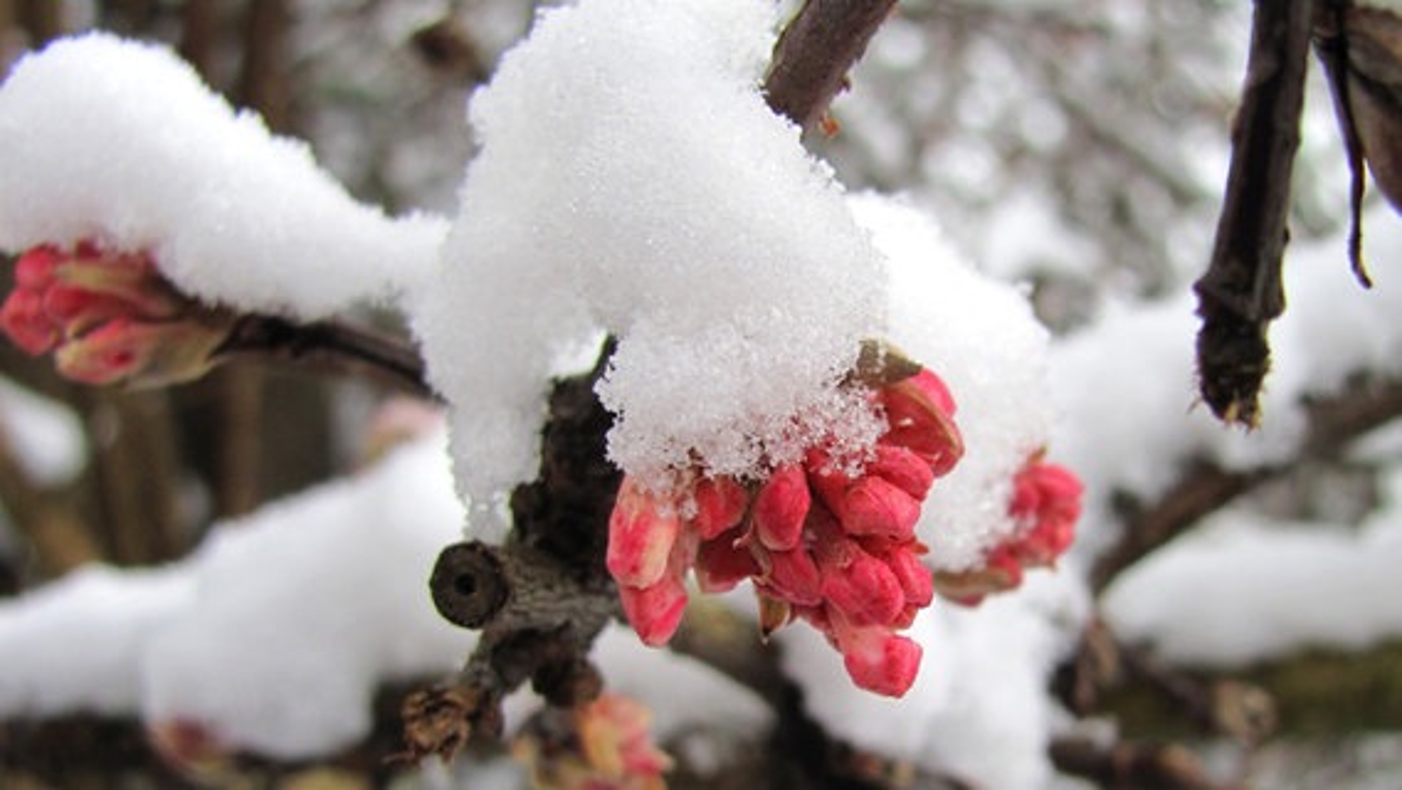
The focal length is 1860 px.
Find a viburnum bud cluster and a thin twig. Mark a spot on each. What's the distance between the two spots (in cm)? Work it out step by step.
Viburnum bud cluster: pixel (803, 539), depth ≈ 12.5 cm
Thin twig: pixel (329, 349), depth ≈ 15.8 cm
Difference in the image plane ≈ 4.1 cm
Depth difference = 15.8 − 12.5 = 3.3 cm
Distance = √(difference in the image plane² + depth difference²) = √(4.1² + 3.3²) = 5.3 cm
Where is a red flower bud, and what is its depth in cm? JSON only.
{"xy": [640, 534], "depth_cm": 12.2}
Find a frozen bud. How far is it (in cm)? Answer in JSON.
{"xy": [141, 351], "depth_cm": 15.3}
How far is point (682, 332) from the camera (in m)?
0.125
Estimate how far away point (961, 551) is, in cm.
14.7
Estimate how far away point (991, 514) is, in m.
0.148
